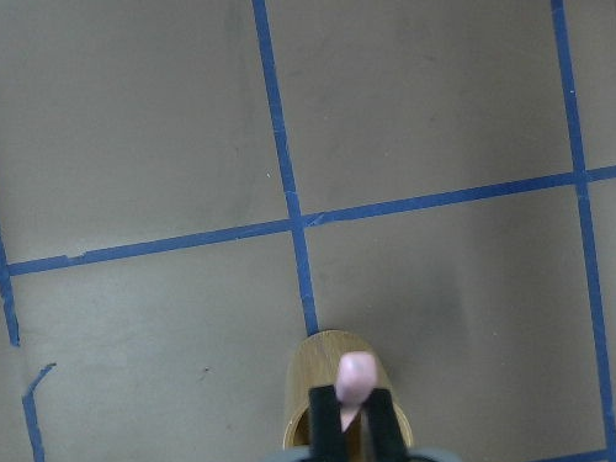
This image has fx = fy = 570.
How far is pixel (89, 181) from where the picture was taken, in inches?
18.3 inches or so.
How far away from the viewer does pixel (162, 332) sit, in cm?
About 48.0 centimetres.
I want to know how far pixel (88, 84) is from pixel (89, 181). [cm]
Roughly 7.8 centimetres in a straight line.
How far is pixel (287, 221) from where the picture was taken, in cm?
Around 47.2 centimetres.
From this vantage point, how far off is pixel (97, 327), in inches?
It's about 18.8 inches away.
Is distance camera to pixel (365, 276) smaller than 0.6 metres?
yes
